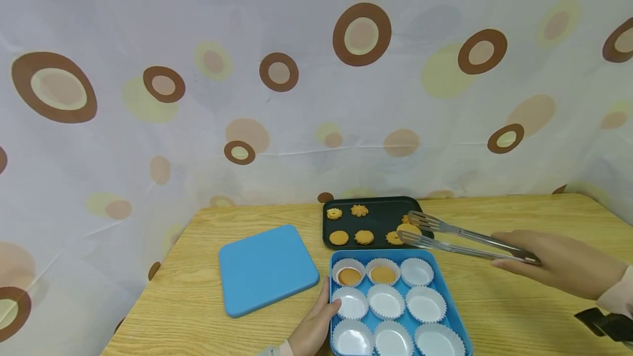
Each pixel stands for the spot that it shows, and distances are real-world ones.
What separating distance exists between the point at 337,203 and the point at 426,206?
0.218 metres

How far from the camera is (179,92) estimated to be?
495 millimetres

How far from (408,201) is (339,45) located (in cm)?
42.5

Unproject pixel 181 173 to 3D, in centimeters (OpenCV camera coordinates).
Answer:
(-33.2, -1.5, 62.8)

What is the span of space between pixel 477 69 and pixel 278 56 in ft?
1.167

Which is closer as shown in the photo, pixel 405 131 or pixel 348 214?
pixel 405 131

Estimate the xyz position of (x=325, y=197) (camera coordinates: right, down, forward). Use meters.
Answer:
(0.041, 0.056, 0.659)

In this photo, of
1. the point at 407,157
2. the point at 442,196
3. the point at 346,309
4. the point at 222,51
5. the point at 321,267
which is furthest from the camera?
the point at 442,196

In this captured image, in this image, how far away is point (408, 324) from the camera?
1.221 ft

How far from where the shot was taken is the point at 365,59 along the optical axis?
0.445 meters

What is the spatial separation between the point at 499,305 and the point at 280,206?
50.7 cm

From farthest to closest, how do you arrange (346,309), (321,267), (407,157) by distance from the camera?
(407,157), (321,267), (346,309)

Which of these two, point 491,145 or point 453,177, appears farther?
point 453,177

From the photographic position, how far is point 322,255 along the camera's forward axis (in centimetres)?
53.0

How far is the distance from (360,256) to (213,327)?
0.970 ft

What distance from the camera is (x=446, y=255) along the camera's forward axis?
19.41 inches

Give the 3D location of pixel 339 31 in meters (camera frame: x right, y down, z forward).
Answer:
(0.049, -0.276, 0.414)

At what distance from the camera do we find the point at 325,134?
54.7 centimetres

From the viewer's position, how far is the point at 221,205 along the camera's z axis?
2.296ft

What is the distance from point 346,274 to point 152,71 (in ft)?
1.862

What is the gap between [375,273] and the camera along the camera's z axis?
45.7 cm

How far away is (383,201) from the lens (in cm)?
63.6
